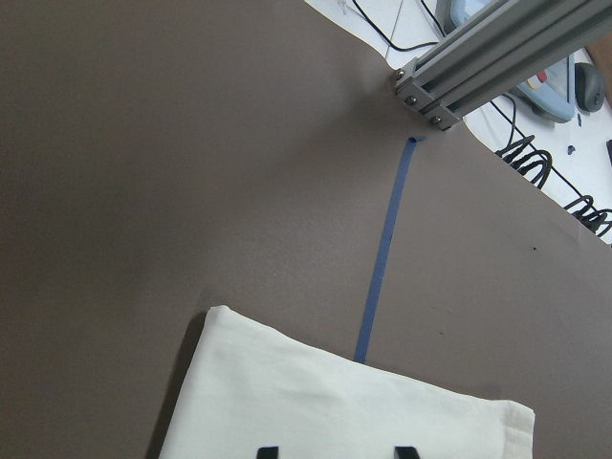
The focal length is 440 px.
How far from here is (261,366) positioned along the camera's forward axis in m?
0.273

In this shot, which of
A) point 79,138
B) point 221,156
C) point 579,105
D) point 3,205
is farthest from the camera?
point 579,105

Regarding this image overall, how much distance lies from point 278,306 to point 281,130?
0.427ft

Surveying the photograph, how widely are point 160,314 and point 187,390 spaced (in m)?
0.045

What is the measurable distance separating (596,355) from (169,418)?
452mm

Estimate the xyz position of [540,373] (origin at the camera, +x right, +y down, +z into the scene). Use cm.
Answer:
(22.0, 13.3, 41.6)

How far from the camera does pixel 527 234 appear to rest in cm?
46.4

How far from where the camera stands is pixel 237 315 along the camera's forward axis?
273 mm

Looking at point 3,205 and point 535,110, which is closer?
point 3,205

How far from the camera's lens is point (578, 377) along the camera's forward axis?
0.447m

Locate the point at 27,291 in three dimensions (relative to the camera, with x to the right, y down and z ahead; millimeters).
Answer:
(-138, 29, 220)

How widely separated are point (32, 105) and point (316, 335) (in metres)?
0.218

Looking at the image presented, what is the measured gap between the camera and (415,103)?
0.401m

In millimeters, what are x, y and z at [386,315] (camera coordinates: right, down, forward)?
(61, 63, 337)

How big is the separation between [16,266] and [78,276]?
29 millimetres

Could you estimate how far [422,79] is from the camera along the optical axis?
0.381 m

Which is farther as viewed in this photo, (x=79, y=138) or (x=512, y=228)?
(x=512, y=228)

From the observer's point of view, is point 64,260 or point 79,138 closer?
point 64,260

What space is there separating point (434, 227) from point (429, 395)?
140mm

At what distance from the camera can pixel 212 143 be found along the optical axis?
0.974ft

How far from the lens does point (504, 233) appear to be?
1.454ft

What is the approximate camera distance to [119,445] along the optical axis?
0.223 metres

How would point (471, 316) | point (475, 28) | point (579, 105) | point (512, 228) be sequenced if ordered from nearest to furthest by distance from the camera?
1. point (475, 28)
2. point (471, 316)
3. point (512, 228)
4. point (579, 105)
